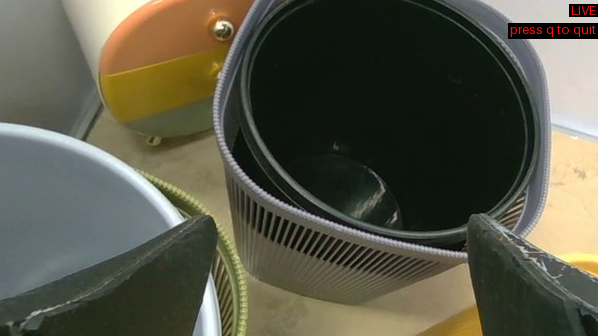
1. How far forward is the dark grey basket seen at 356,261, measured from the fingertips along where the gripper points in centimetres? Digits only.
8.3
